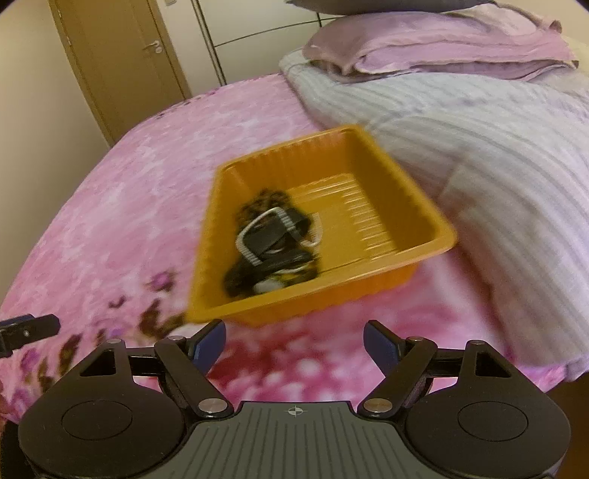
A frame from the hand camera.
Tell me how far into the scene the spot at pixel (x=158, y=193) sits, measured from the camera. Report lengths in m. Format: JSON
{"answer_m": 0.535}

Tell me the distance from the viewpoint to the spot at pixel (x=189, y=61). Report lengths in m. Format: JSON
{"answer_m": 1.819}

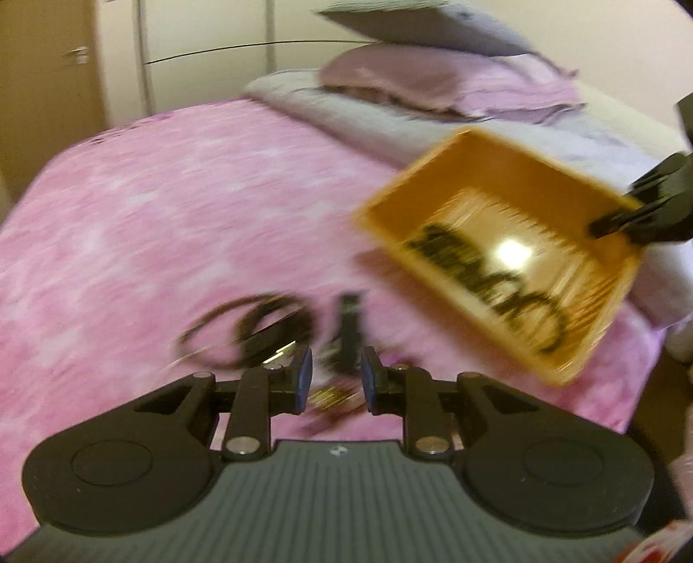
Tell me how far into the scene the spot at pixel (x=239, y=500) sits, measured from the camera. Report lengths in m. Format: JSON
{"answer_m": 0.044}

Tell me the distance from the viewpoint to the spot at pixel (x=138, y=153). Report lengths in m. Format: JSON
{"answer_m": 0.674}

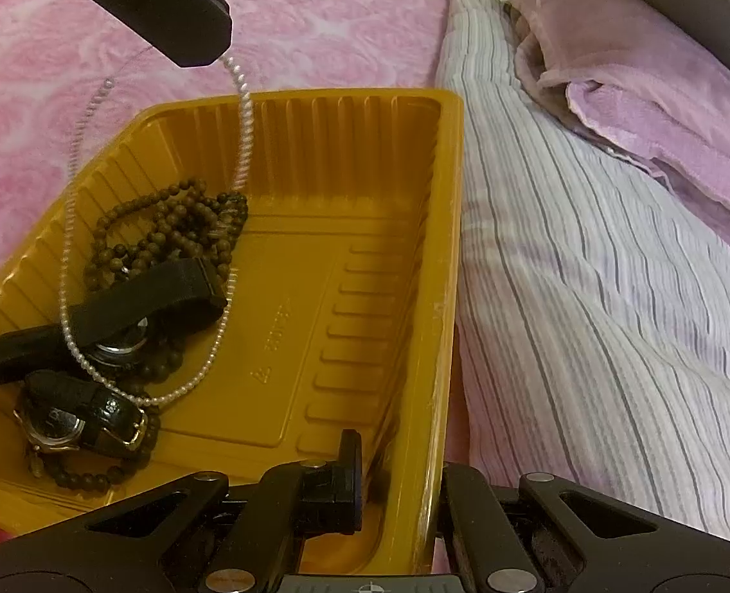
Tell me how far into the scene the spot at pixel (x=623, y=314) sits, measured from the camera. Report lengths in m. Format: JSON
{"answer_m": 0.220}

Tell me the distance from the viewpoint to the spot at pixel (x=321, y=169). Report lengths in m. Format: JSON
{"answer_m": 0.283}

